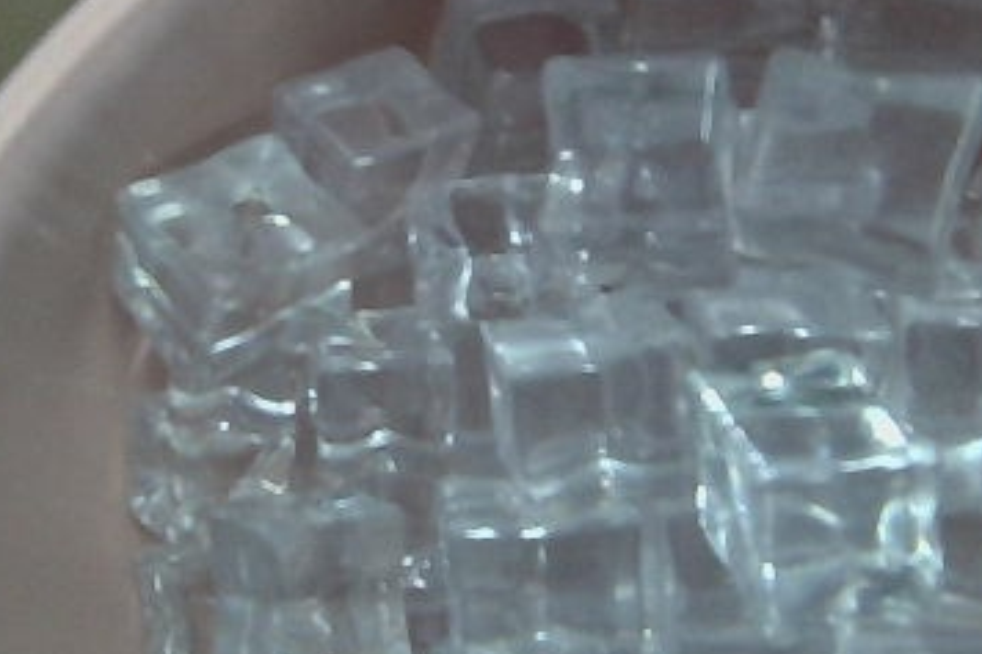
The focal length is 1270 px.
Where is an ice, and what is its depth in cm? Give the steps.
Position in the image: (856, 172)
Edge pixels: (747, 149), (963, 179)
Size in the image = √((963 - 747)² + (179 - 149)²) = 218 px
Actual size ≈ 2.5 cm
Depth = focal length × actual size / size in the image = 1270 × 2.5 / 218 = 14.6 cm
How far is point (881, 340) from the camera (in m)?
0.153
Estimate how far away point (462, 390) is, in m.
0.165
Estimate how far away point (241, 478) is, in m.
0.176
